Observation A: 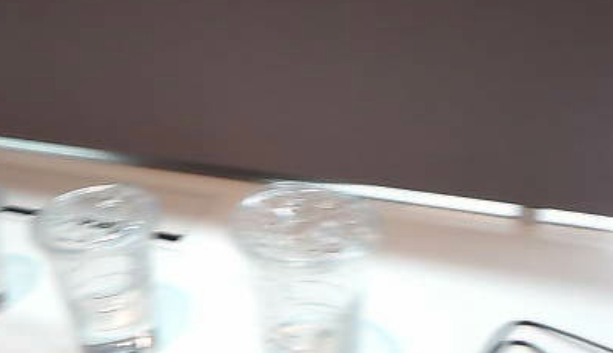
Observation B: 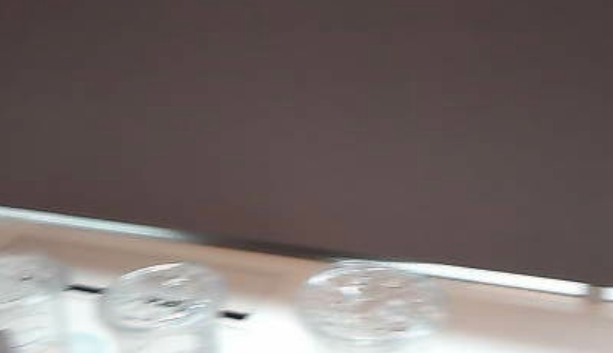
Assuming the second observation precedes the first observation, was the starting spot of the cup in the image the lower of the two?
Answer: Yes
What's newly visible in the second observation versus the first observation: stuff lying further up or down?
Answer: Up
